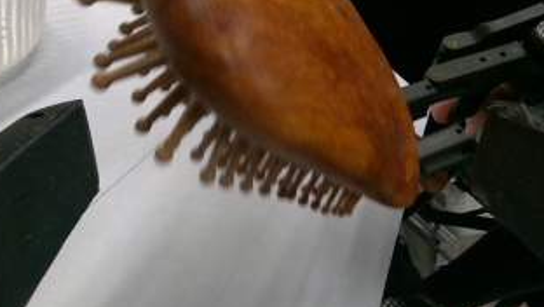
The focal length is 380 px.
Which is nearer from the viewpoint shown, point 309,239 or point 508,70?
point 508,70

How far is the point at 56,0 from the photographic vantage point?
0.27m

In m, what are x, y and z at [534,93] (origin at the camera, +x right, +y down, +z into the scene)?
(0.126, -0.029, 0.185)

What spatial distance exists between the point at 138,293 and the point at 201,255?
0.143 feet

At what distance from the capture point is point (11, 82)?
0.733 ft

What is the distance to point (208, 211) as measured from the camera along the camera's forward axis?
0.828 ft

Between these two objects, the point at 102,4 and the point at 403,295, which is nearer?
the point at 102,4

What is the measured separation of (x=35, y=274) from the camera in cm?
6.7

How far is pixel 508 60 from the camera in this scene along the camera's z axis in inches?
7.18

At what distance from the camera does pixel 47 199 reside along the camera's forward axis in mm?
70

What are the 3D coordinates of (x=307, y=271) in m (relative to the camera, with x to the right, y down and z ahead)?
(0.025, 0.084, 0.271)

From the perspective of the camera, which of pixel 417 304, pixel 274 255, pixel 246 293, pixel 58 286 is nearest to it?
pixel 58 286

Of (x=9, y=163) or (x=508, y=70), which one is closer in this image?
(x=9, y=163)

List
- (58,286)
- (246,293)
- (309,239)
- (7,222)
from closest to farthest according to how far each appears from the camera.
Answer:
(7,222)
(58,286)
(246,293)
(309,239)

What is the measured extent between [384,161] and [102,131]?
0.19m

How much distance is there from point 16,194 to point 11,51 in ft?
0.64

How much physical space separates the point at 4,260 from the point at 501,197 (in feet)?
0.31

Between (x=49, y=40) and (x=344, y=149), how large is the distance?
243mm

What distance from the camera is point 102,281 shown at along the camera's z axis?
0.646 ft

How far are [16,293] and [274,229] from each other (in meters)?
0.22

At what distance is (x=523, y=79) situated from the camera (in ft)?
0.61

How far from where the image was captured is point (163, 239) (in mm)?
226

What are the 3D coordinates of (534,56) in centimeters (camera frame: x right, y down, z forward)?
(12.5, -4.6, 18.2)
